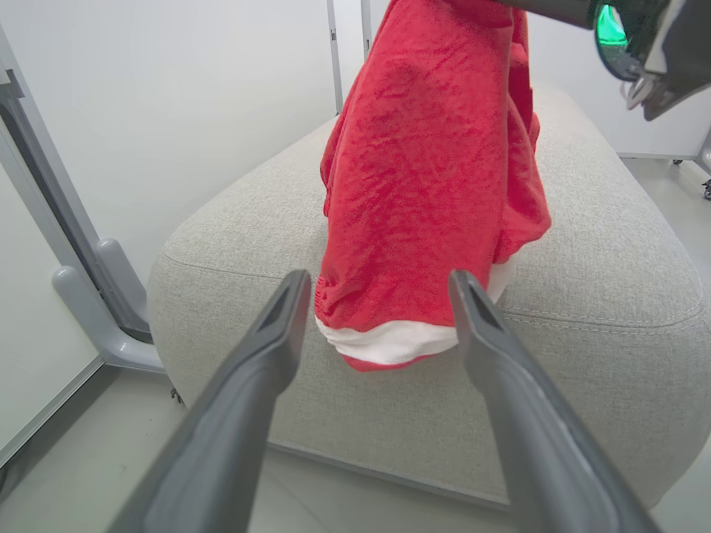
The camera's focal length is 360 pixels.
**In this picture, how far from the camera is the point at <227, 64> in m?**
0.832 m

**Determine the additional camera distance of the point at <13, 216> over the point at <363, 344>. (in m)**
0.270 m

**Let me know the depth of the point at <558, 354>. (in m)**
0.248 m

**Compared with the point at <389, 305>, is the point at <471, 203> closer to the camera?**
Yep

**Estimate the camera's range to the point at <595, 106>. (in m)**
1.107 m

